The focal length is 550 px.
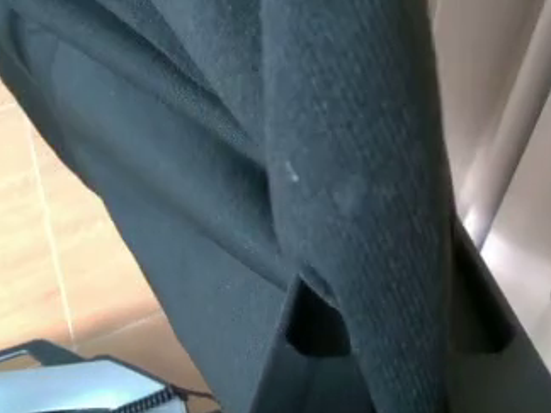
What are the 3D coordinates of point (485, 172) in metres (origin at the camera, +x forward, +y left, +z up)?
(0.880, -0.350, 0.056)

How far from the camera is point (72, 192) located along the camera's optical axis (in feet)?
4.64

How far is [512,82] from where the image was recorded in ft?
2.37

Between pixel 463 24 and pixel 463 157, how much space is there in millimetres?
240

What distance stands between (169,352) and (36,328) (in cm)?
29.2

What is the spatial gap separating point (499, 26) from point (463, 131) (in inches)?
9.00

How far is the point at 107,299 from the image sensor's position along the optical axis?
124.3cm

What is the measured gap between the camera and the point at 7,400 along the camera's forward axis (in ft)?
2.98

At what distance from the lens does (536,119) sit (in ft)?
2.36

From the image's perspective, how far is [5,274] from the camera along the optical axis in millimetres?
1296

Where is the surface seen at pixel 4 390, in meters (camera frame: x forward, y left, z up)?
(0.914, 0.426, -0.291)

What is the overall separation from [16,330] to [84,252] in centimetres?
21.3

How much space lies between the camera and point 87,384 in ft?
2.97

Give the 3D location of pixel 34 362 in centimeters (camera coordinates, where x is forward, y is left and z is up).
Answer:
(95.9, 39.7, -26.1)

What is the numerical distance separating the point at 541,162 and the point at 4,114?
1410mm

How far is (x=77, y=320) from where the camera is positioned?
1.22 metres

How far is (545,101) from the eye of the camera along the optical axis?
0.69 metres
